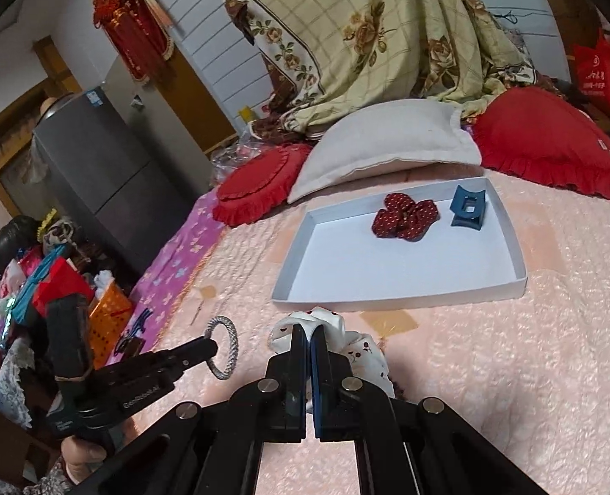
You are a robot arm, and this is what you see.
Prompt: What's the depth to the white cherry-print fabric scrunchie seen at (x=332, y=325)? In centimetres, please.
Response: 12.7

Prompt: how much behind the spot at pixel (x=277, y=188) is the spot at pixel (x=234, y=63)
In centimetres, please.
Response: 45.1

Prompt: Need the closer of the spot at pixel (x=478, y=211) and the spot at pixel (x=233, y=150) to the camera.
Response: spot at pixel (x=478, y=211)

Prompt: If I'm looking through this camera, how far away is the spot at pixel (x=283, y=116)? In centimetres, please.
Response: 100.8

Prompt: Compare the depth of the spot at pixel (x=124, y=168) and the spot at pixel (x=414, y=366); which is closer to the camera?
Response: spot at pixel (x=414, y=366)

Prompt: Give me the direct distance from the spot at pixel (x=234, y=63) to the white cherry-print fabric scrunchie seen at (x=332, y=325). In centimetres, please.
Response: 142.5

